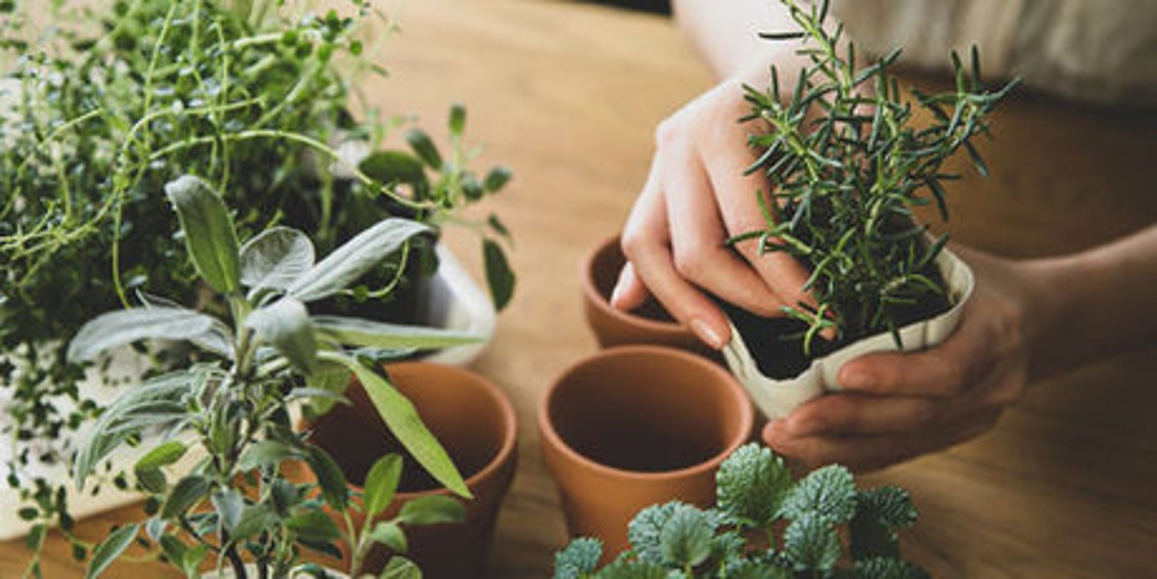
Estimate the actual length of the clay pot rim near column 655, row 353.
Maybe 8.7 cm.
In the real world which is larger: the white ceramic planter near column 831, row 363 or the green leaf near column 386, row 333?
Larger one: the white ceramic planter.
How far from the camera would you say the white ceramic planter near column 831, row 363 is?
About 71.0 cm.
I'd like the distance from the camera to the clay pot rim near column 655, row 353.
Maybe 77.3 cm.
